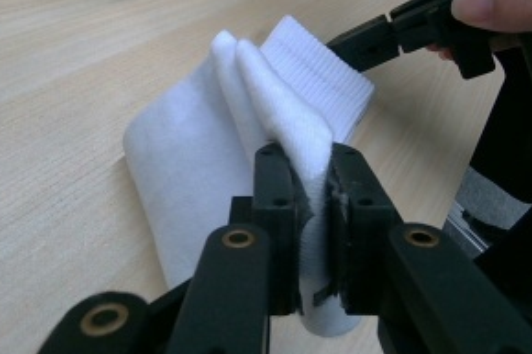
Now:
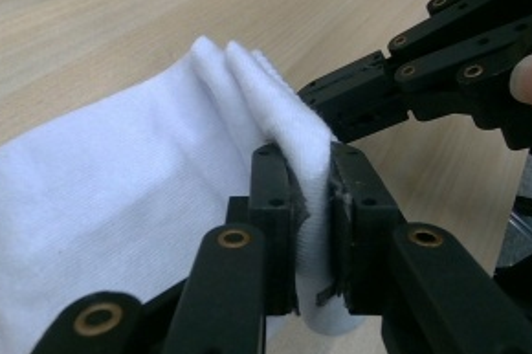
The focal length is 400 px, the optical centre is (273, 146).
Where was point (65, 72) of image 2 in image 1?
[131, 52]
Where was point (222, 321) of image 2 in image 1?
on the gripper
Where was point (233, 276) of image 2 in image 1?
on the gripper
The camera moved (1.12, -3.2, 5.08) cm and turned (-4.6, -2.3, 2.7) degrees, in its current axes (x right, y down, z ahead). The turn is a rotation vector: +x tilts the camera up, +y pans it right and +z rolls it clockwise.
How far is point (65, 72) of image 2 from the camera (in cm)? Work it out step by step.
In image 1: (131, 52)
Lens distortion: small
With the camera's turn undone = (131, 52) rotated by (4.6, 2.3, -2.7) degrees = (141, 25)
Shift in x = 141 - 65 = 76 px
Pixels from centre = 141 - 273 = -132 px
Depth = (focal length * move right - pixels from centre * move ahead) / shift = (400 * 1.12 - (-132) * 5.08) / 76 = (448 - (-670.56)) / 76 = 1118.56 / 76 = 14.7 cm
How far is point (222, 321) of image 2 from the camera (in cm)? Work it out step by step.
In image 1: it moves with the camera, so can't triangulate
Depth ≈ 5.1 cm
